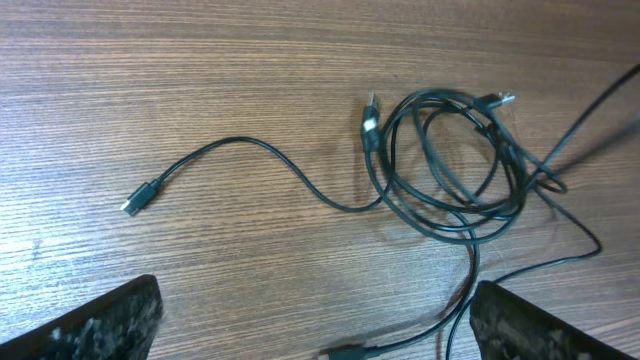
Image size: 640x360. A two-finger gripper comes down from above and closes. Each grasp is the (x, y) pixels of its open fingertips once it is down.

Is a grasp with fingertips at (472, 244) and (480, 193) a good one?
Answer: No

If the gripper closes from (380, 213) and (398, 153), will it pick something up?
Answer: No

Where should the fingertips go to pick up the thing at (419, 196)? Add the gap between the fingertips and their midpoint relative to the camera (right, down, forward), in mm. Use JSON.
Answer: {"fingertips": [[425, 218], [434, 186]], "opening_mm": 29, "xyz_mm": [88, 17, 261]}

